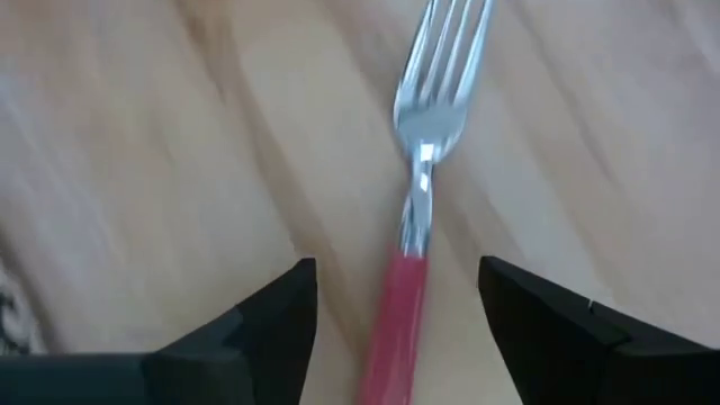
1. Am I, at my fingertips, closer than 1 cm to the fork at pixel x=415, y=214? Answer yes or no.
no
